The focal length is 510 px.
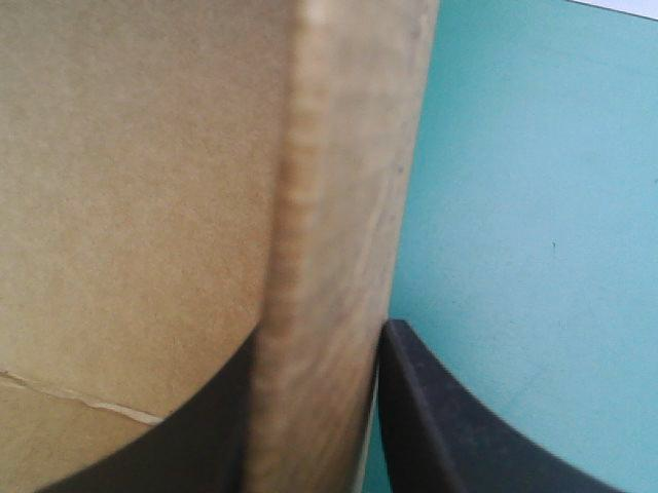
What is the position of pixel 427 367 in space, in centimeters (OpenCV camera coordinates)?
(1.9, 2.7, 9.6)

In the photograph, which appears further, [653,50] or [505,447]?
[653,50]

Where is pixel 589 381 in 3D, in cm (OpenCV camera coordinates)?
(17.1, 10.4, 33.5)

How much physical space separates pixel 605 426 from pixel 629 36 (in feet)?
0.97

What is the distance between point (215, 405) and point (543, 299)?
325 mm

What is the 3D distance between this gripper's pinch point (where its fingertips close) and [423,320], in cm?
26.2

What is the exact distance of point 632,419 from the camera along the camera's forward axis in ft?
1.06

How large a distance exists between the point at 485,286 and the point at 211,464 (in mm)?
331

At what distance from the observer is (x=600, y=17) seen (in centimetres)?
41.8

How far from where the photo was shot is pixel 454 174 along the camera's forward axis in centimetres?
40.2

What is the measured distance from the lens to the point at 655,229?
1.169ft

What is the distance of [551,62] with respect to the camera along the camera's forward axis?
41.4cm

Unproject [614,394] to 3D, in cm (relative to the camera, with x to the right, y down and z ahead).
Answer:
(18.4, 11.1, 33.0)

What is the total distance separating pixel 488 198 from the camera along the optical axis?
1.278ft

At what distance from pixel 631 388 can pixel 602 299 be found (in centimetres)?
5.9

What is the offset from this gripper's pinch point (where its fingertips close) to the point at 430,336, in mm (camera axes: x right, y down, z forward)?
(72, 50, 245)

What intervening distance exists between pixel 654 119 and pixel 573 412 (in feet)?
0.73

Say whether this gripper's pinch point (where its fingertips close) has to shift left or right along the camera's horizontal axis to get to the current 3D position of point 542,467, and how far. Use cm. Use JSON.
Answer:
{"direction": "right", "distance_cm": 2.6}

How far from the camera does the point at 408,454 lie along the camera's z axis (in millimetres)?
89

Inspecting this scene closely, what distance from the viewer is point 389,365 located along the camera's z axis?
0.11 m

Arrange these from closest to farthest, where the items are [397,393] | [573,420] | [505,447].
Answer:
1. [505,447]
2. [397,393]
3. [573,420]

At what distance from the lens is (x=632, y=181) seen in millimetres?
370

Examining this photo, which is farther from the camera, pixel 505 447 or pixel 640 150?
pixel 640 150

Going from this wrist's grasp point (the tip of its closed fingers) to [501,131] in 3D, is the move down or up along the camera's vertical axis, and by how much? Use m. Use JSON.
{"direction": "up", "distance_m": 0.104}

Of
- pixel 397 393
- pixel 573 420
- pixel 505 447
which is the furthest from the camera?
pixel 573 420

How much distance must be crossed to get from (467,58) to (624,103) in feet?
0.41

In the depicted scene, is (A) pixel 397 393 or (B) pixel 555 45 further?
(B) pixel 555 45
